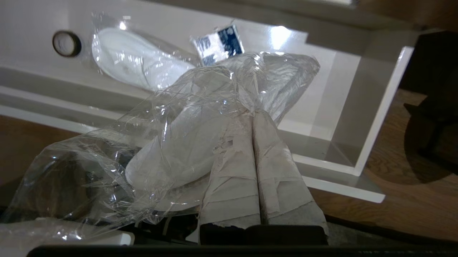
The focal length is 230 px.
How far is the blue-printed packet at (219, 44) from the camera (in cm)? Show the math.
True span ≈ 10.3 cm
Opposite edges: (198, 52), (239, 37)
Span in pixels = sqrt((239 - 198)^2 + (52 - 37)^2) = 44 px
Distance = focal length * true span / span in pixels = 230 * 10.3 / 44 = 53.8 cm
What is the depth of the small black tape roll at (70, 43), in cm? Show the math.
True span ≈ 7.3 cm
Opposite edges: (52, 43), (81, 43)
Span in pixels = 81 - 52 = 29 px
Distance = focal length * true span / span in pixels = 230 * 7.3 / 29 = 57.9 cm
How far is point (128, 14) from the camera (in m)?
0.549
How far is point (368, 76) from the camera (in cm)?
46.6
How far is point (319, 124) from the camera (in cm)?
57.0
